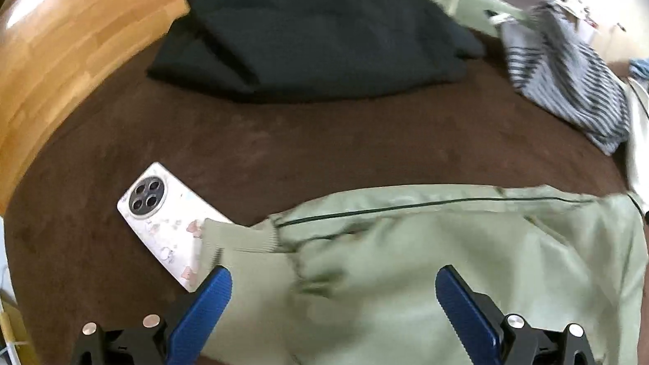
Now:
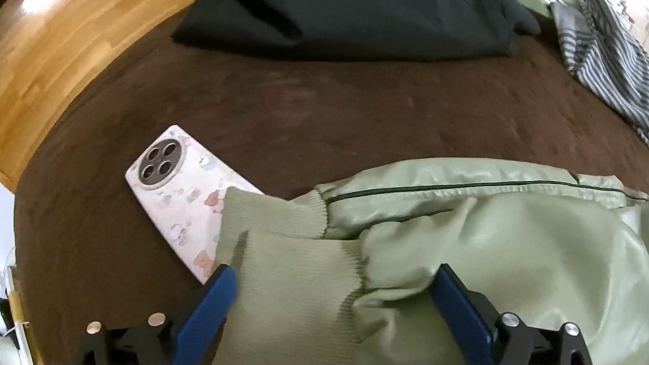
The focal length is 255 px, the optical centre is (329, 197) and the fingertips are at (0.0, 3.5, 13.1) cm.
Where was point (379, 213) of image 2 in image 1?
[315, 234]
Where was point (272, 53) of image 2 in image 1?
[236, 97]
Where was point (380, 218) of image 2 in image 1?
[315, 237]
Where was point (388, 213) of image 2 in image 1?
[322, 233]
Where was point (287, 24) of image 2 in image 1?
[247, 72]
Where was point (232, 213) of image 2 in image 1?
[208, 239]
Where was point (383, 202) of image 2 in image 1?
[318, 226]
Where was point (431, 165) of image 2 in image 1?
[359, 194]
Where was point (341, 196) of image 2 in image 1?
[286, 223]
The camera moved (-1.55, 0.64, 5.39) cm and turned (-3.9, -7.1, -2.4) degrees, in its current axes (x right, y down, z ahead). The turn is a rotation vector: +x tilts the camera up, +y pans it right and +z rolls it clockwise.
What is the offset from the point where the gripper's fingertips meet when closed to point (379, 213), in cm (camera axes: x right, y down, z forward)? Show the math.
Match in image 1: (315, 234)
Lens distortion: small
With the camera's turn undone = (315, 234) rotated by (3.9, 7.1, 2.4) degrees = (345, 216)
Disparity in x = 345 - 379 = -34 px
Pixels from centre = 345 - 329 = 16 px
Depth = (focal length × move right - pixels from centre × move ahead) / disparity = (255 × (-1.55) - 16 × 5.39) / (-34) = (-395.25 - 86.24) / (-34) = -481.49 / (-34) = 14.2 cm
Right of the camera = (x - centre x) × depth / focal length = (379 - 329) × 14.2 / 255 = 2.8 cm
Down from the camera = (y - centre y) × depth / focal length = (213 - 197) × 14.2 / 255 = 0.9 cm
Offset = (right, down, depth) - fingertips = (2.8, 0.9, 14.2) - (0.0, 3.5, 13.1) = (2.8, -2.6, 1.1) cm
If I closed now, would that point be between the fingertips? no
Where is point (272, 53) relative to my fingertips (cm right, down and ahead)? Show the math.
Match in image 1: (236, 97)
Lens distortion: too large to triangulate
Depth ≈ 26.0 cm
Right of the camera ≈ -6.7 cm
Down from the camera ≈ -16.9 cm
Offset = (right, down, depth) - fingertips = (-6.7, -16.9, 26.0) - (0.0, 3.5, 13.1) = (-6.7, -20.4, 12.9) cm
If I closed now, would that point be between the fingertips? no
